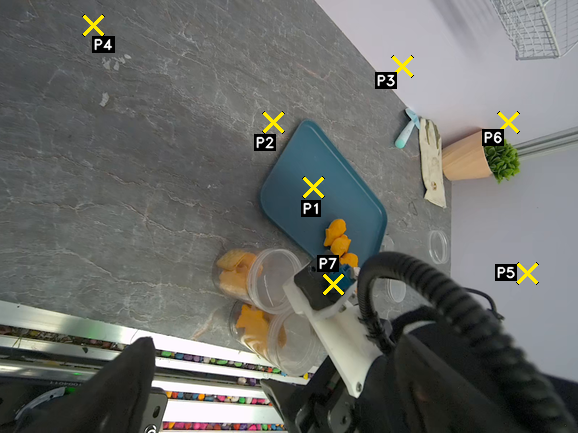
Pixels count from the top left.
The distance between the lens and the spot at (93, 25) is 282 millimeters.
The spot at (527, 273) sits 700 millimeters from the camera.
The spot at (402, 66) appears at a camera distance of 666 millimeters.
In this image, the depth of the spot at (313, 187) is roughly 470 millimeters.
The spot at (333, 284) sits 177 millimeters from the camera.
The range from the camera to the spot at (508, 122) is 753 millimeters.
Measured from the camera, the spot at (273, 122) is 435 millimeters away.
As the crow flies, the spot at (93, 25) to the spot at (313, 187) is 387 millimeters.
